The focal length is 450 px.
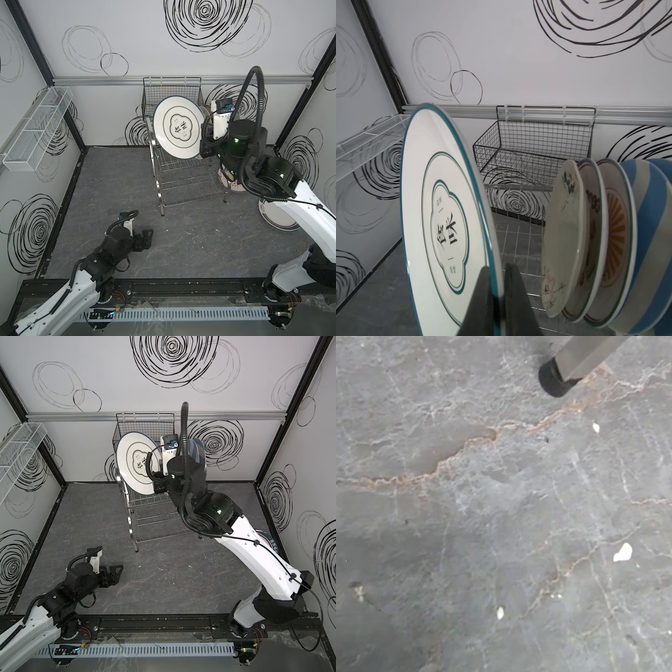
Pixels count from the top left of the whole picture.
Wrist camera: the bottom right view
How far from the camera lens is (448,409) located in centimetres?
17.1

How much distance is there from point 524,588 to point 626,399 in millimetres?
107

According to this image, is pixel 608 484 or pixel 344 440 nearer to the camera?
pixel 344 440

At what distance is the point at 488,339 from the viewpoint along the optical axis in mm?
188

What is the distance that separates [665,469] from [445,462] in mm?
116

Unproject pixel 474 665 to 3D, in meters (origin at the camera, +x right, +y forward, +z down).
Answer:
(-0.010, 0.156, 0.049)

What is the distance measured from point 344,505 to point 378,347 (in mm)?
58

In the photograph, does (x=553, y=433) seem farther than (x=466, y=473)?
Yes

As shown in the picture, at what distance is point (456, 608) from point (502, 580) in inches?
0.78

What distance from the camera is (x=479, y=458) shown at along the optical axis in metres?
0.173

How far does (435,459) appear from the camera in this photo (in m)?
0.164

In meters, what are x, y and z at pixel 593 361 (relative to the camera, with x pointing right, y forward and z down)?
(0.037, 0.179, -0.055)

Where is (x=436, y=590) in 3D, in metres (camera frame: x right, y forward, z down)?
(-0.023, 0.155, 0.027)

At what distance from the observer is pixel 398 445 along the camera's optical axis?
0.158 m

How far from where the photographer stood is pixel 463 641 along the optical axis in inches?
6.13

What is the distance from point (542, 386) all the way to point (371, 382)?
3.01 inches

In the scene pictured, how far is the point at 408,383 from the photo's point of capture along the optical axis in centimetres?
16.5

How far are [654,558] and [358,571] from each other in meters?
0.129

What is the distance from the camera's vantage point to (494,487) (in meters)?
0.174

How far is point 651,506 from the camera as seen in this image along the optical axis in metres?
0.212

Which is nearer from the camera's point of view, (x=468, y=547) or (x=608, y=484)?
(x=468, y=547)
